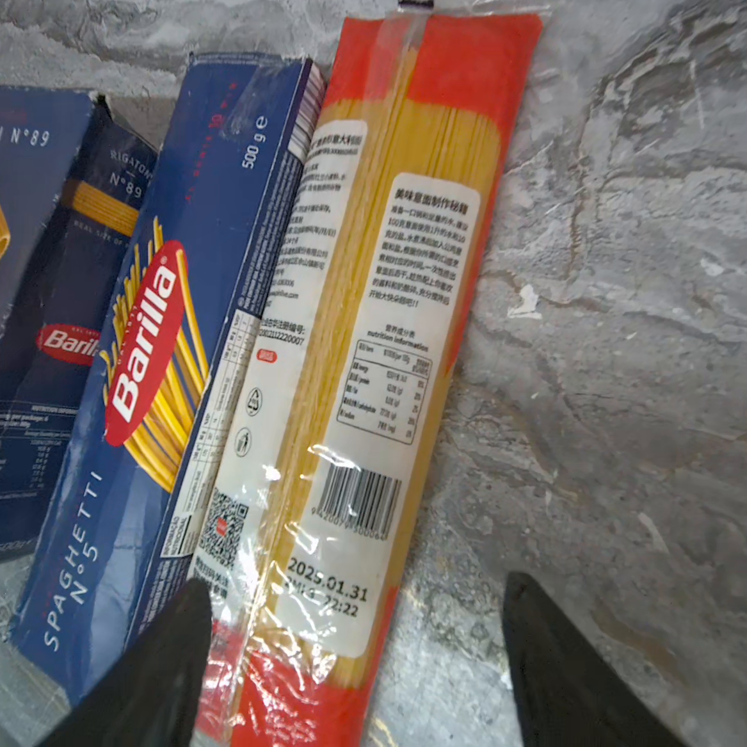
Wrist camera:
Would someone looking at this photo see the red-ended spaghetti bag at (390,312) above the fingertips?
Yes.
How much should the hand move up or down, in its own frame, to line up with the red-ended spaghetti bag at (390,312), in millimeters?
Up 29 millimeters.
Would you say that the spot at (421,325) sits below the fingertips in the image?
No.
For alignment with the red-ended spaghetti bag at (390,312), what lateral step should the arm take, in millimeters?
Right 17 millimeters.
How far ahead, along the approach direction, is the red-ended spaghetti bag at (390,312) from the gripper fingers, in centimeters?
About 8.7 centimeters.
